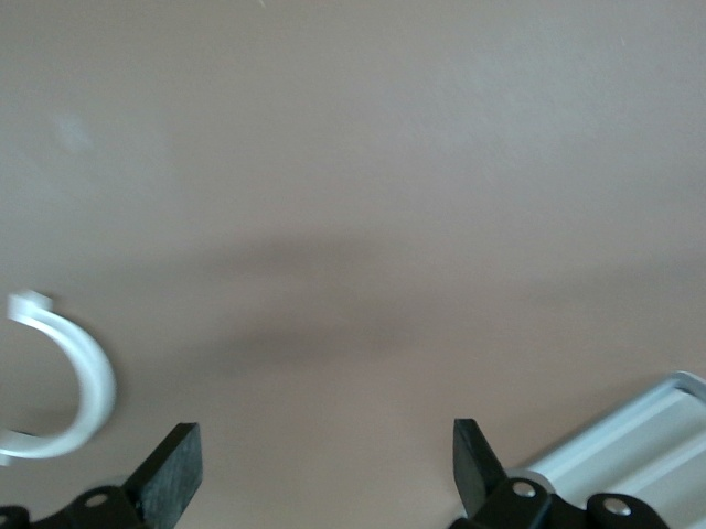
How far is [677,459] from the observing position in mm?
361

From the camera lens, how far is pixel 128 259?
42.6 centimetres

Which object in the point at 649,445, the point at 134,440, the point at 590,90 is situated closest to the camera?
the point at 590,90

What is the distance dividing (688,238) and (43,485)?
73.5 cm

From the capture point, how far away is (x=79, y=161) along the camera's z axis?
0.406 meters

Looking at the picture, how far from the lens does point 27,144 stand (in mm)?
404

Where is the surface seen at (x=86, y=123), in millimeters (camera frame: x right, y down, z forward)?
(-254, -137, 399)

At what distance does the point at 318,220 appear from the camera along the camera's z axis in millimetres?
414

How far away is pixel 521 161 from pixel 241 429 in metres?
0.398

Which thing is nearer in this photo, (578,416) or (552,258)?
(552,258)

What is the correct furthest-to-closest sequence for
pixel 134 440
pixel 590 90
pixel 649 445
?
pixel 134 440 > pixel 649 445 > pixel 590 90

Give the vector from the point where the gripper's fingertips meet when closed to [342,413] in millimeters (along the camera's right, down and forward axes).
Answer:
(-5, 92, 292)

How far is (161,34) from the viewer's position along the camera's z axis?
1.250 ft

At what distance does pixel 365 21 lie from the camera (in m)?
0.376

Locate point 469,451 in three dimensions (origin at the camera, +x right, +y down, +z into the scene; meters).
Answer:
(0.033, 0.054, 0.126)

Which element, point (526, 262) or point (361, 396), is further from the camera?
point (361, 396)

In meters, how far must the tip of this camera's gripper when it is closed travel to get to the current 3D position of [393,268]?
0.269

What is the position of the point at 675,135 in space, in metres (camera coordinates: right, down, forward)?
(0.294, -0.124, 0.390)

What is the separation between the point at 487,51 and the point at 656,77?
15.5cm

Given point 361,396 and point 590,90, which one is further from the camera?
point 361,396

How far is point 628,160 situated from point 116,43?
482 millimetres

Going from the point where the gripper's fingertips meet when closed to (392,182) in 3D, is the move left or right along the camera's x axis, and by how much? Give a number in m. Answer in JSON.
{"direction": "right", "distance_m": 0.044}

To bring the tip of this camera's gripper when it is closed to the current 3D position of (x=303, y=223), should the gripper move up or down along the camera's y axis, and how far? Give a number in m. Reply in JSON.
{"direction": "up", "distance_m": 0.107}

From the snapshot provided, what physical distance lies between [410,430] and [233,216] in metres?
0.290

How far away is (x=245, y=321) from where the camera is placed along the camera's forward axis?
0.437m

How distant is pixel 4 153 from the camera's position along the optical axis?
0.406 metres

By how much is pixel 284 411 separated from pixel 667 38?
1.665ft
